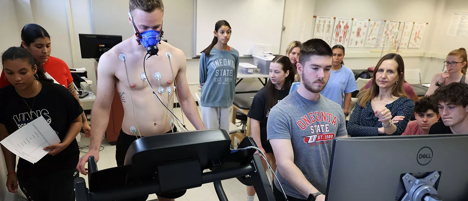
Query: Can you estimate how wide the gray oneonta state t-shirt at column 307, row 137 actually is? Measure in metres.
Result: About 0.492 m.
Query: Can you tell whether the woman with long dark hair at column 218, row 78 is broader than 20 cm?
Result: Yep.
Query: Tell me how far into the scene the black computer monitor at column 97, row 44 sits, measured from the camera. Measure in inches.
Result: About 149.9 in.
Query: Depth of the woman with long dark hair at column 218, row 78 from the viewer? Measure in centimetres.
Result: About 307.7 cm.
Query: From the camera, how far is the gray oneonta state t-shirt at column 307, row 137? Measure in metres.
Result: About 1.549 m.
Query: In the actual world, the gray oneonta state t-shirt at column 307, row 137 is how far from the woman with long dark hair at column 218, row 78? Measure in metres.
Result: About 1.654 m.
